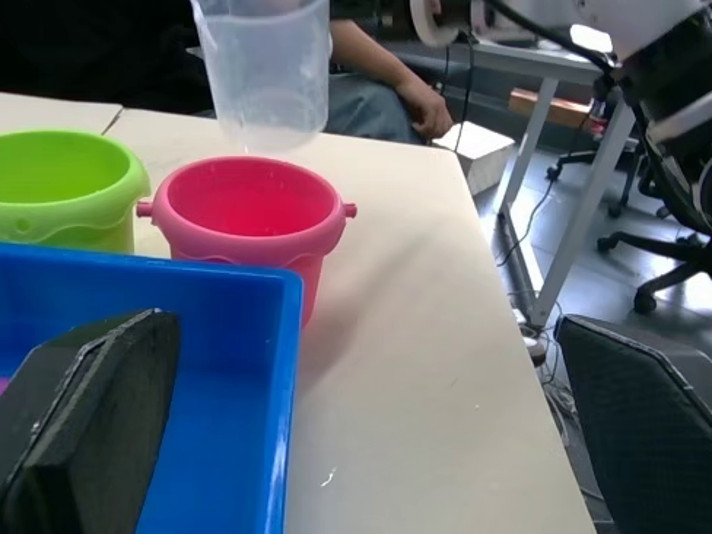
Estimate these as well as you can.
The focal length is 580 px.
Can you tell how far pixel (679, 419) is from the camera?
66 mm
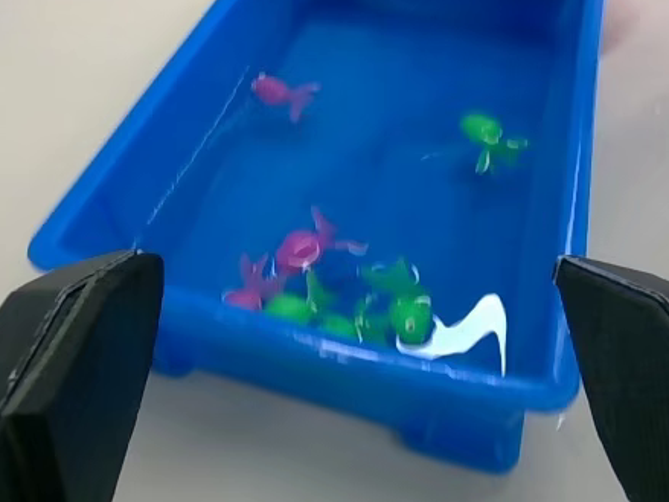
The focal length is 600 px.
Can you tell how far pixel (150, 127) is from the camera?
259 mm
